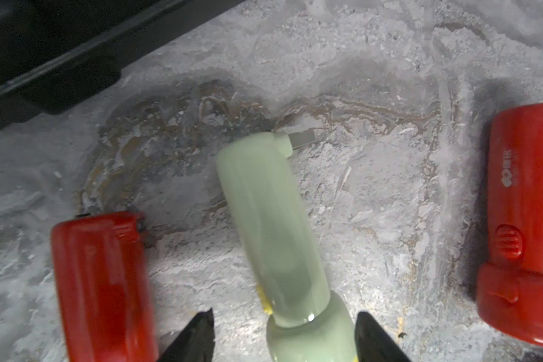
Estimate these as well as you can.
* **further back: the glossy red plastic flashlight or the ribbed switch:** The ribbed switch.
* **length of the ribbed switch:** 2 cm.
